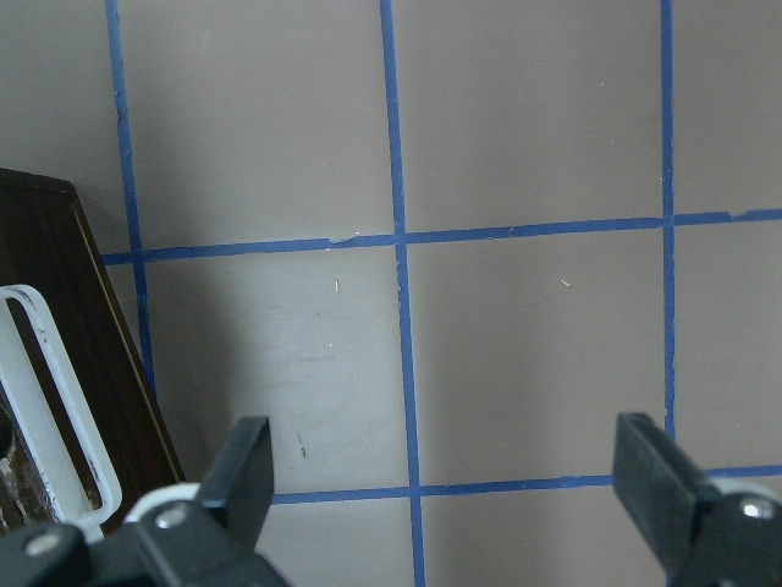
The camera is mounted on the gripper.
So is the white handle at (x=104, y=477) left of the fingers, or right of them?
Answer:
left
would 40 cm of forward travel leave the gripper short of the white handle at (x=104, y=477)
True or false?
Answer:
false
